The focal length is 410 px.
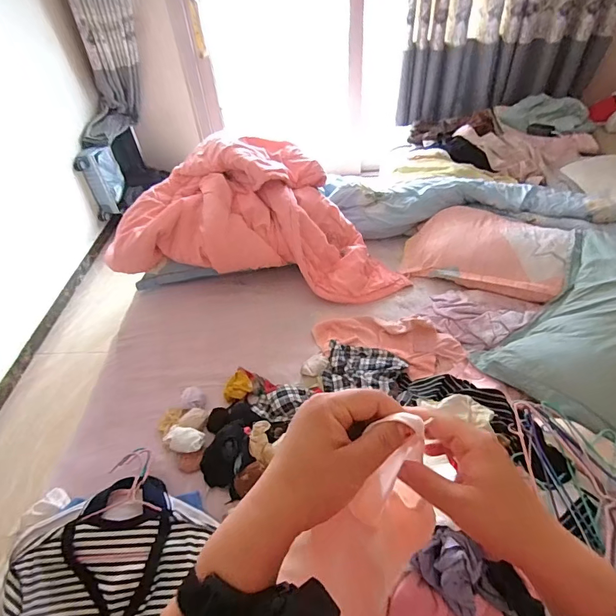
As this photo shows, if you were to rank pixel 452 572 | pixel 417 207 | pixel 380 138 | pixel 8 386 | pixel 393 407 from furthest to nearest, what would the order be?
pixel 380 138 → pixel 8 386 → pixel 417 207 → pixel 452 572 → pixel 393 407

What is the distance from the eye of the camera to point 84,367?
186.1 cm

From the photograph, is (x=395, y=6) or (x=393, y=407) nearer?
(x=393, y=407)

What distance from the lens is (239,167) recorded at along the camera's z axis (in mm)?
1381

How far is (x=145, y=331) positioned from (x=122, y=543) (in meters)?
0.66

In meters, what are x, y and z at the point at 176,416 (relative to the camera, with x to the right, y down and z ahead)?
(-0.342, 0.284, 1.073)

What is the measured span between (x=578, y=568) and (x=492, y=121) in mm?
2399

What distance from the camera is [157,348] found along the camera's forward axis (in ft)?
4.30

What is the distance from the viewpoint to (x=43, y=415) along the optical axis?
5.608 ft

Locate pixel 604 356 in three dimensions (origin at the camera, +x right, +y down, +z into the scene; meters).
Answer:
(0.753, 0.124, 1.045)

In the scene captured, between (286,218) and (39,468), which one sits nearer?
(286,218)

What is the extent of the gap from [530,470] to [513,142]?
1.79 metres

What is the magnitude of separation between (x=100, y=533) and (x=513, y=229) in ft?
4.75

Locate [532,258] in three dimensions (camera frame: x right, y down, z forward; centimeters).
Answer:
(70.4, -15.4, 128.8)

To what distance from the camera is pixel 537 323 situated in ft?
3.89

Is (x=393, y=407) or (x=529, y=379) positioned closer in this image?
(x=393, y=407)

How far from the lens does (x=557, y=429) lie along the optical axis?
0.96 m

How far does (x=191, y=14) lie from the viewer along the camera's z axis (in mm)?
2318

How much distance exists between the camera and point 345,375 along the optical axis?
1.10 m

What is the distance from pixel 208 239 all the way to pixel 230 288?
226 mm

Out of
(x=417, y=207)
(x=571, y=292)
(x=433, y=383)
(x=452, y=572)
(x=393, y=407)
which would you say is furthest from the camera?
(x=417, y=207)

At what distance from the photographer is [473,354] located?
1199mm

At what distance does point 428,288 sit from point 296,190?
1.871 feet
